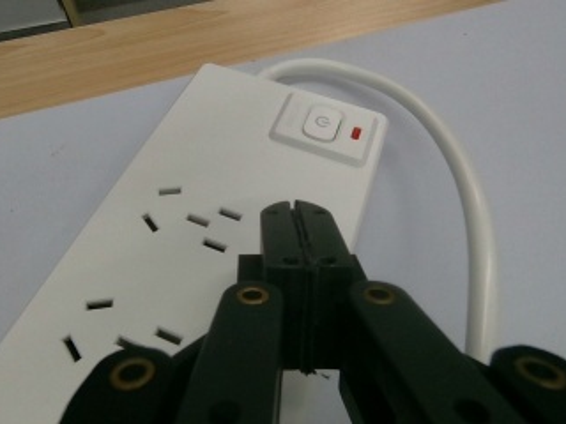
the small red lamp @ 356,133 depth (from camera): 15.4 cm
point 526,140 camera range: 20.1 cm
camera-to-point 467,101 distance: 21.2 cm
